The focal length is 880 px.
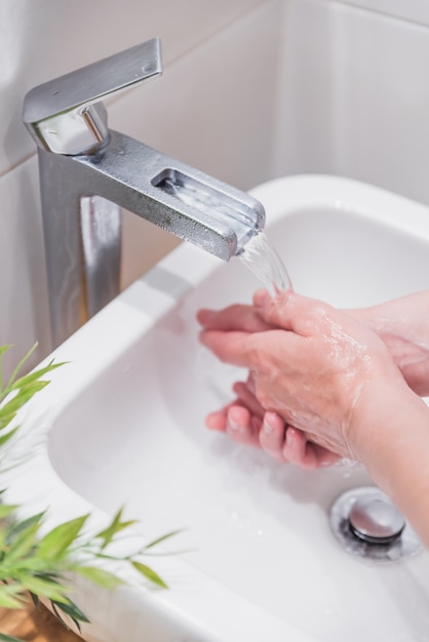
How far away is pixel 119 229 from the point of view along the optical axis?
2.22 feet

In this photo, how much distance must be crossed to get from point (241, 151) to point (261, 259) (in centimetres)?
34

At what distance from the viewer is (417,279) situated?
798mm

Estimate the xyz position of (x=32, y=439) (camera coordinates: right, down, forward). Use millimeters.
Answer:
(-121, 79, 586)

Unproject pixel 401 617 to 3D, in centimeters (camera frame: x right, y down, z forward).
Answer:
(13, 21, 64)

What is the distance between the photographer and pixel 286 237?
81 cm

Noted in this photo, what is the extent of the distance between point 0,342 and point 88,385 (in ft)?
0.36

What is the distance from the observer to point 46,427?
595 mm

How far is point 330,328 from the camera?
648 millimetres

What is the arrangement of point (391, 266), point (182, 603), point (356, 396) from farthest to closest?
1. point (391, 266)
2. point (356, 396)
3. point (182, 603)

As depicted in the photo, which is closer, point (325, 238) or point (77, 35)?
point (77, 35)

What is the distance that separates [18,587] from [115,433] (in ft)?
0.80

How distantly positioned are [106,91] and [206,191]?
98 millimetres

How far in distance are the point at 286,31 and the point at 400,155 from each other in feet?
0.57

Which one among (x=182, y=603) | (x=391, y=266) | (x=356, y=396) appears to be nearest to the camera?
(x=182, y=603)

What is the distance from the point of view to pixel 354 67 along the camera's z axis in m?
0.89

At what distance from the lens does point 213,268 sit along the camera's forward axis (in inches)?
29.3

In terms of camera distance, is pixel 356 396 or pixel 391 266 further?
pixel 391 266

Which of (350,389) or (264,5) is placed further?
(264,5)

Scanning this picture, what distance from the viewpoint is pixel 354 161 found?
951 millimetres

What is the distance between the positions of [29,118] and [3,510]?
251 mm

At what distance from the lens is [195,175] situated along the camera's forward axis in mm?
604

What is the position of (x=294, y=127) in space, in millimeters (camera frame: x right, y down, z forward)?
(87, -212, 970)
